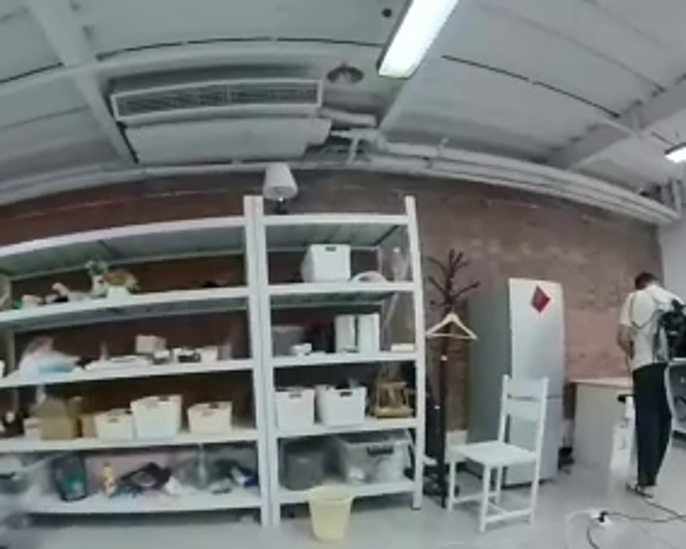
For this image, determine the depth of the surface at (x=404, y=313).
2.936m
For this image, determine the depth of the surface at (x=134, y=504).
1.620m
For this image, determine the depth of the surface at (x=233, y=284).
2.670m
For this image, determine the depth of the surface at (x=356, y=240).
2.786m
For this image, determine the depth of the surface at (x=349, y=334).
2.424m
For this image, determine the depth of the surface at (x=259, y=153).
2.782m
